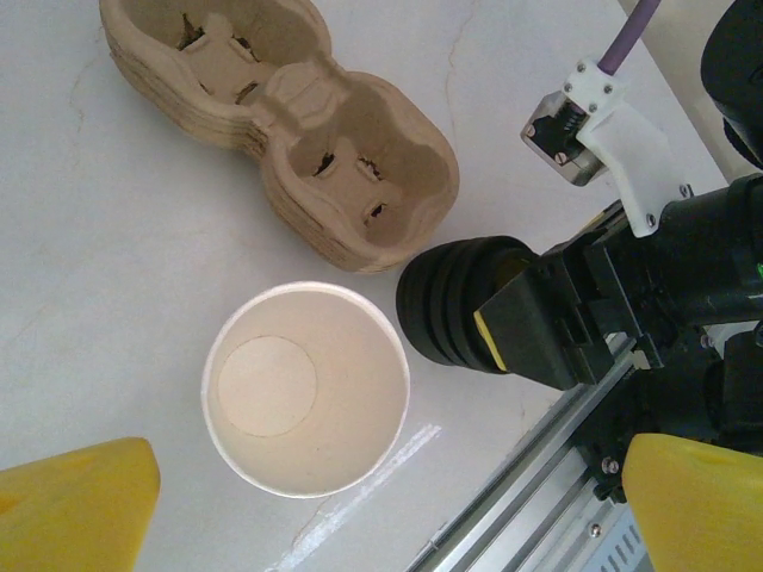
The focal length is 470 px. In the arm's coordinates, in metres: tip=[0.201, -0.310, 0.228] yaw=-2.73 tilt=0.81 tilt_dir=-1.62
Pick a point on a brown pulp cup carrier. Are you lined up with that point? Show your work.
Brown pulp cup carrier: at (361, 172)
Spot straight below the gripper: (241, 427)
Error right in the picture ~ 0.061 m
Error up in the picture ~ 0.162 m
Picture right, in the arm's axes = (cos(yaw), sin(yaw)) = (cos(-2.73), sin(-2.73)) = (-0.916, -0.400)
Picture up, in the arm's axes = (-sin(yaw), cos(yaw)) = (0.400, -0.916)
Move = error right * picture right + error up * picture up = 0.061 * (-0.916, -0.400) + 0.162 * (0.400, -0.916) = (0.009, -0.173) m
Target = tip + move = (0.201, -0.310) + (0.009, -0.173) = (0.210, -0.483) m
Length of the move = sqrt(0.009**2 + (-0.173)**2) = 0.173 m
Lined up (within 0.02 m)? 0.173 >= 0.02, so no
